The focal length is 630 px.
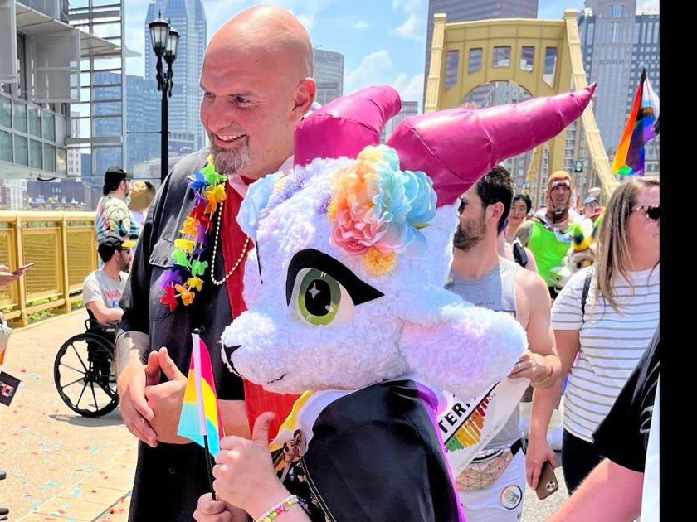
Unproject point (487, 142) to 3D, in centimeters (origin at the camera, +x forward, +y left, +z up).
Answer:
(111, -24, 21)

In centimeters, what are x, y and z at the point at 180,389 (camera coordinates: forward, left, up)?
(145, 39, -30)

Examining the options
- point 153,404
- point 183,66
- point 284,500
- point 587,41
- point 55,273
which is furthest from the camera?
point 587,41

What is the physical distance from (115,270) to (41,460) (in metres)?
1.66

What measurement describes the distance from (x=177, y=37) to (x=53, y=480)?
282 inches

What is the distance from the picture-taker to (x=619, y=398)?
4.08 ft

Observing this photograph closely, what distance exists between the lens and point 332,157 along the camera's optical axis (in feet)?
4.04

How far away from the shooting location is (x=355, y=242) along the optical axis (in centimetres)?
105

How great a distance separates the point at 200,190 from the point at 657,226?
5.55ft

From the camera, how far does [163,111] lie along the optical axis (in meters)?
9.05

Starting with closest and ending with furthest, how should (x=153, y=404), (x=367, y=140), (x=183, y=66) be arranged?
(x=367, y=140) → (x=153, y=404) → (x=183, y=66)

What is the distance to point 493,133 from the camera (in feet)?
3.66

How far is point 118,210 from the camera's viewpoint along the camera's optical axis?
5893mm

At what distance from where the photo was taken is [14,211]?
7.75 m

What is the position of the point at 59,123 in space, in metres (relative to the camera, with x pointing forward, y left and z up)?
(20.96, 9.77, 4.67)

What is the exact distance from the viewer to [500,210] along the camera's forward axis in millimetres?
2526

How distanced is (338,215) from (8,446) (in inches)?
164

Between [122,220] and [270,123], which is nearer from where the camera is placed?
[270,123]

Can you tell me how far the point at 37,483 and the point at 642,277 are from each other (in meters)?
3.45

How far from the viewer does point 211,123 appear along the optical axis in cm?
159

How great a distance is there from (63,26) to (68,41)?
0.63m

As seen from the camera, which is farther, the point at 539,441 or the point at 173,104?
the point at 173,104
